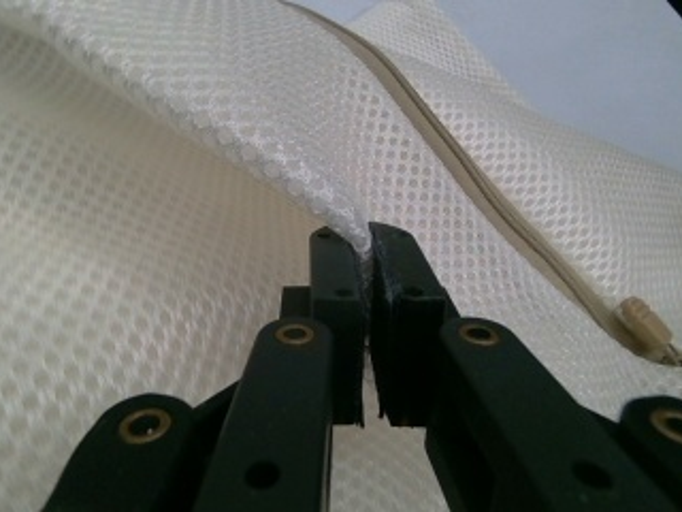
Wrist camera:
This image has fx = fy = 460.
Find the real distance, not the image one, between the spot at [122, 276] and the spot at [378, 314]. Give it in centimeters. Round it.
They're about 8 centimeters apart.

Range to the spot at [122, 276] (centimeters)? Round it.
13 centimeters, roughly.

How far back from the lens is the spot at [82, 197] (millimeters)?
Close to 140 millimeters.

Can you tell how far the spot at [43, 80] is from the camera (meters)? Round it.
Estimated at 0.15 meters.

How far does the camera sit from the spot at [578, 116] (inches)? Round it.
Its depth is about 12 inches.

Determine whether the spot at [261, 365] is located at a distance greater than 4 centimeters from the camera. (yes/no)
Yes

